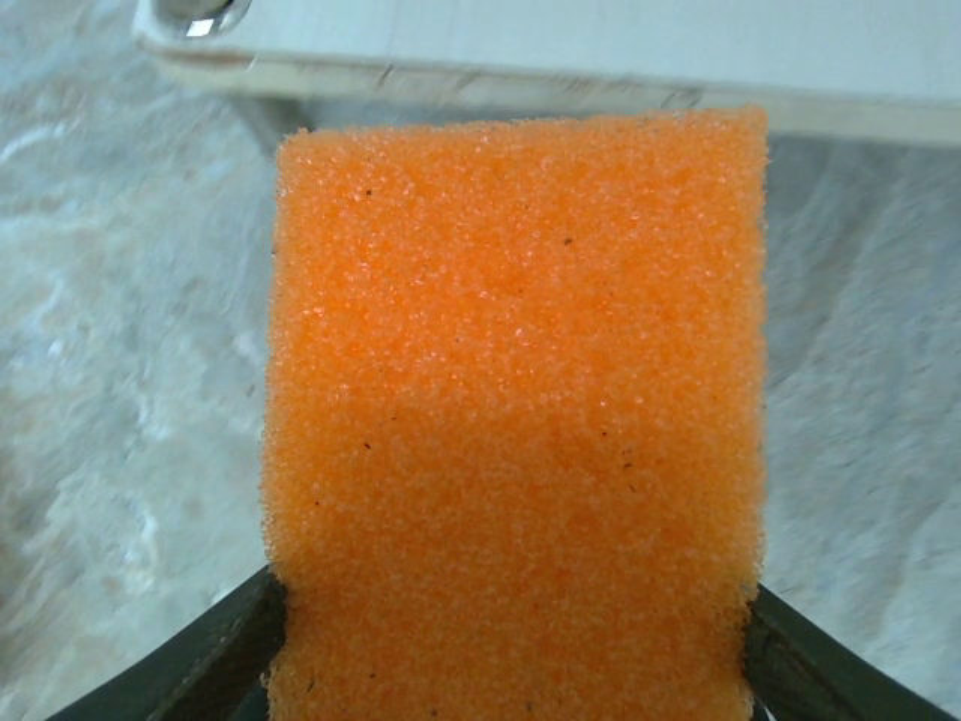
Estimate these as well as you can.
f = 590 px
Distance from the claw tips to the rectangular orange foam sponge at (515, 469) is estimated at 3.0 centimeters.
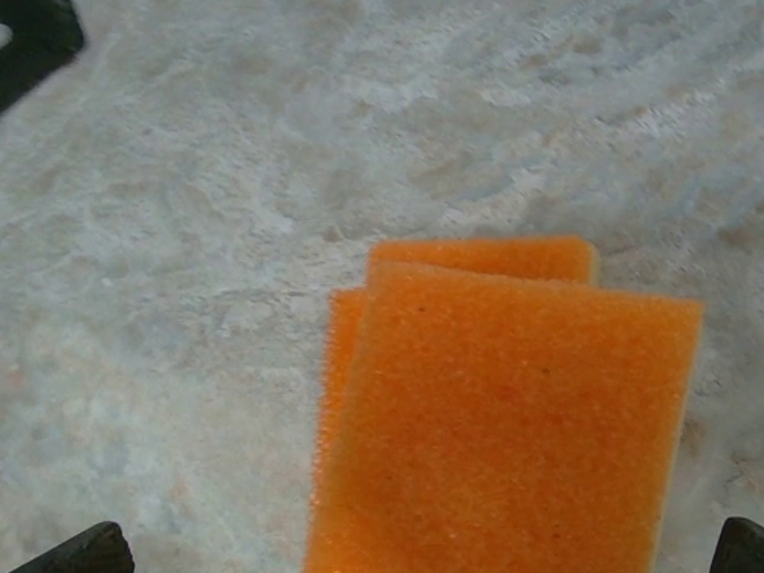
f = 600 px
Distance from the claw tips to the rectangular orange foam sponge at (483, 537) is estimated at 2.4 centimeters.
